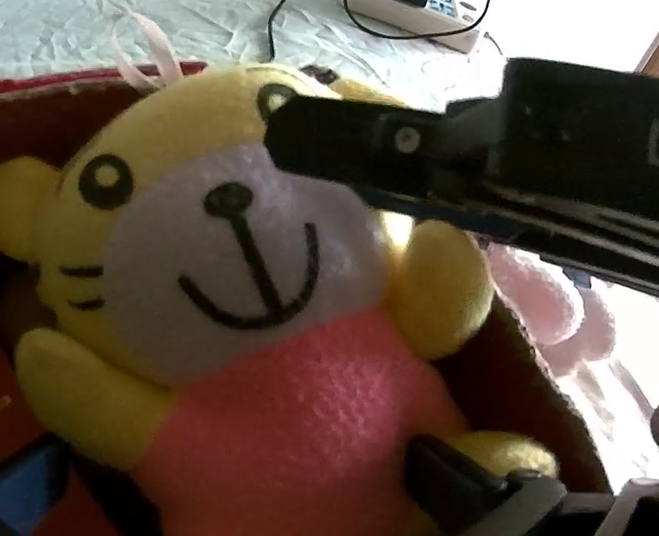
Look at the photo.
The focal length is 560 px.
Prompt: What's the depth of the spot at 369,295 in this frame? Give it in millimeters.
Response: About 142 millimeters.

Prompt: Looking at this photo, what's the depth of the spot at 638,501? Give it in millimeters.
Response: The camera is 81 millimeters from the spot at 638,501.

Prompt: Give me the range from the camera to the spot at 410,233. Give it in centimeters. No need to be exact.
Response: Estimated at 15 centimeters.

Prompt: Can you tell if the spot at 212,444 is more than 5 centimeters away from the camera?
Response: yes

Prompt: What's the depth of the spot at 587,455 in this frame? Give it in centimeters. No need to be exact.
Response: 14 centimeters.

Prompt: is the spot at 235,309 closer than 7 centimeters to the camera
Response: no

